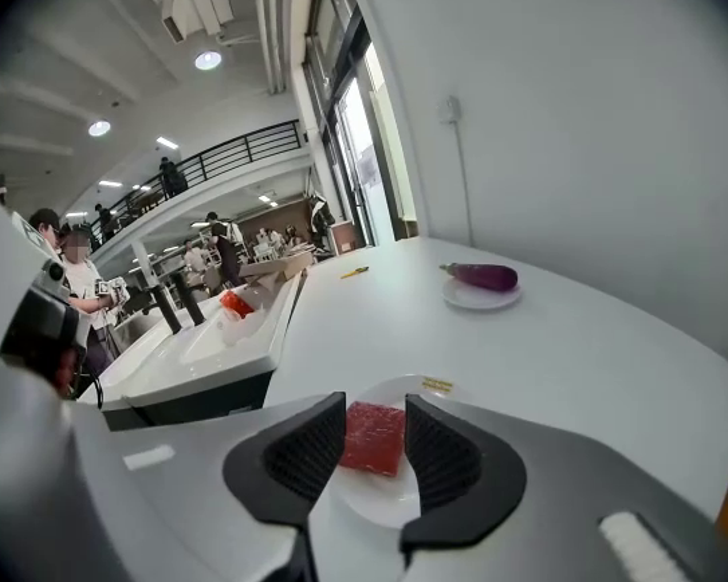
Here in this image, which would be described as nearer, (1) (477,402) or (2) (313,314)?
(1) (477,402)

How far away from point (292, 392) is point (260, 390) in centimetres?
10.6

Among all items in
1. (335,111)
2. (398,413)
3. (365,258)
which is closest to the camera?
(398,413)

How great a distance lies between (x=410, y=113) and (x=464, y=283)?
86.3cm

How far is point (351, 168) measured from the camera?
2.708m

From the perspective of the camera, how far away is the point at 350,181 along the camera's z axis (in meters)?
2.966

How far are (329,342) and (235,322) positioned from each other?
1.451ft

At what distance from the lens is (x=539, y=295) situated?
0.291 meters

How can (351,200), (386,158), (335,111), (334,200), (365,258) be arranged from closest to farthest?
(365,258) → (386,158) → (335,111) → (351,200) → (334,200)

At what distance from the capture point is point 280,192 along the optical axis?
4511 mm

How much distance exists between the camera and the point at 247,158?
400.3 cm

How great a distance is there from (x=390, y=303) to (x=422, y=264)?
0.236 meters

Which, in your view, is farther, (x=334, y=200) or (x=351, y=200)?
(x=334, y=200)

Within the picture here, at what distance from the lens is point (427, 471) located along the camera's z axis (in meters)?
0.073

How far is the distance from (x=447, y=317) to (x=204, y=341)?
2.081 ft

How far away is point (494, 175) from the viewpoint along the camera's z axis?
0.518 meters

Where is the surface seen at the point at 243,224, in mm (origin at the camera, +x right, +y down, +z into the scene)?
(-2918, -1604, 4442)

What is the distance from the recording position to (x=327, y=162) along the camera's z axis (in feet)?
12.710

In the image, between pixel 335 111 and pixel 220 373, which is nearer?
pixel 220 373

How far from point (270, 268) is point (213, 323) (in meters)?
0.283

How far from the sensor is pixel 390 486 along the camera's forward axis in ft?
0.411

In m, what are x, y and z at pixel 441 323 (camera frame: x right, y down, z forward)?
(0.126, 0.053, 0.312)

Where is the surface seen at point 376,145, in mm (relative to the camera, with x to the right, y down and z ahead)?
(97, -1353, 1662)
